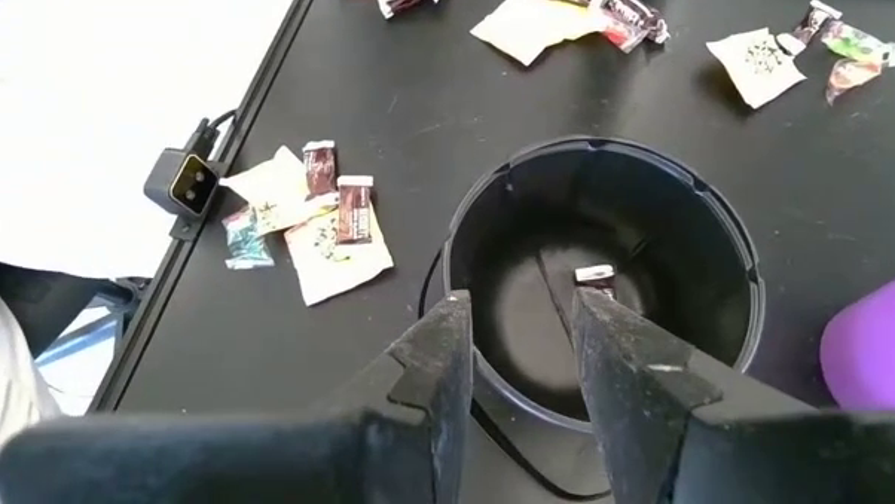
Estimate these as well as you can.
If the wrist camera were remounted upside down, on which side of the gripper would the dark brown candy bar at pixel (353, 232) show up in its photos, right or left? right
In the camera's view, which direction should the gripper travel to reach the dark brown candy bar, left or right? left
